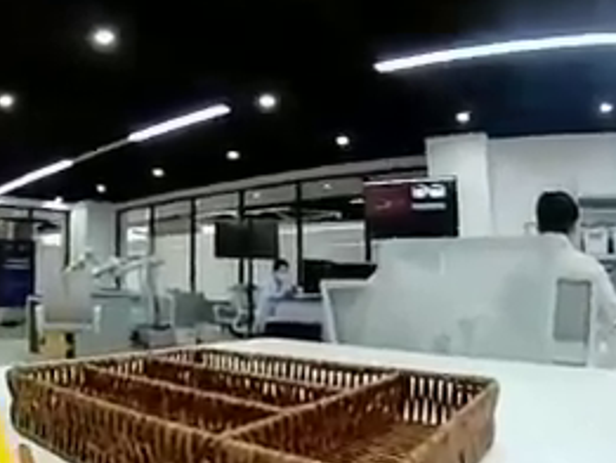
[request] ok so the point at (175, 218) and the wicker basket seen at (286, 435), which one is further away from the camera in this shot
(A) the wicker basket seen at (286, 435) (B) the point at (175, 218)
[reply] (B)
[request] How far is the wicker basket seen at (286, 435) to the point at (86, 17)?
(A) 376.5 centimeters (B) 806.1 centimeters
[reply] (A)
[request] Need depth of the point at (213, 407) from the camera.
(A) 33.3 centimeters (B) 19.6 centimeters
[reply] (A)
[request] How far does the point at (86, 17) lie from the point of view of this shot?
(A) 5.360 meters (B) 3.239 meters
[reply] (B)
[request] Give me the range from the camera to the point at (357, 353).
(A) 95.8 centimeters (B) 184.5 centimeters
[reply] (A)
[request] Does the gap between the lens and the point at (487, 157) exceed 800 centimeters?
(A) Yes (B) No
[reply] (B)
